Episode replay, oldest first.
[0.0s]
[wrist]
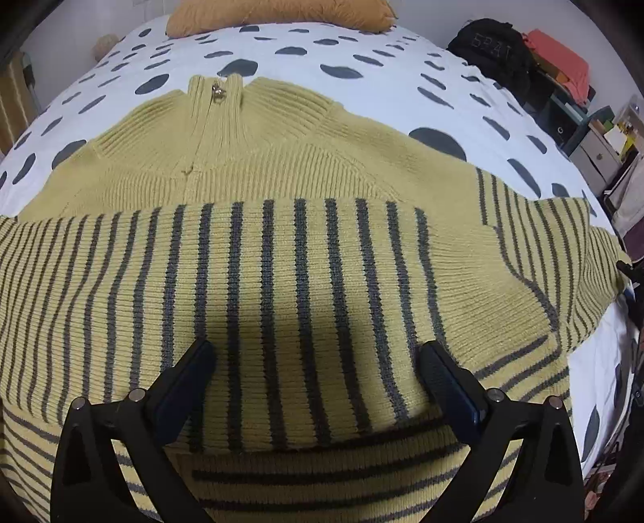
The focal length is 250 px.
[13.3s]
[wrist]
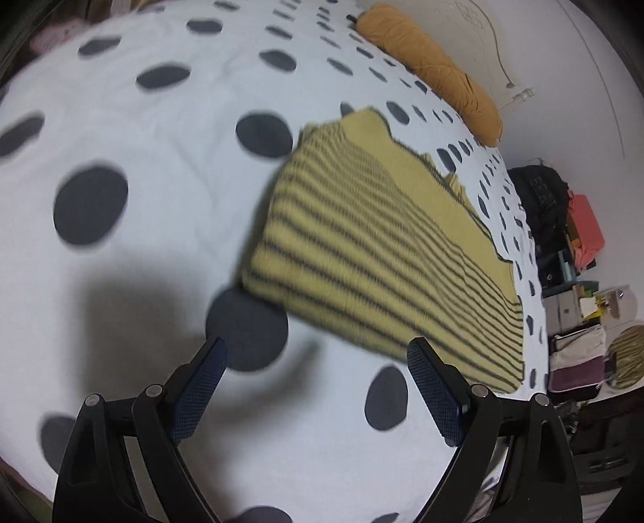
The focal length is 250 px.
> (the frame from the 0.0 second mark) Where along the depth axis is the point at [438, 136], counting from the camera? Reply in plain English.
Close to 0.223 metres.
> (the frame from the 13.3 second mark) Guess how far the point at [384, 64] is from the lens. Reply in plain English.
The camera is 0.528 metres from the point at [384, 64].
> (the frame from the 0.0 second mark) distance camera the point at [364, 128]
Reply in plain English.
I'd say 0.176 metres.
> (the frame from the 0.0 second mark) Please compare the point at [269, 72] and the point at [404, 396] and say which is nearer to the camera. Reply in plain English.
The point at [404, 396] is closest.
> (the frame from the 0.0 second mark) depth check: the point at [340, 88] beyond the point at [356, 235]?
Yes
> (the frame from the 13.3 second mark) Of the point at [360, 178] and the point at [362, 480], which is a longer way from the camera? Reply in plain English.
I'd go with the point at [360, 178].
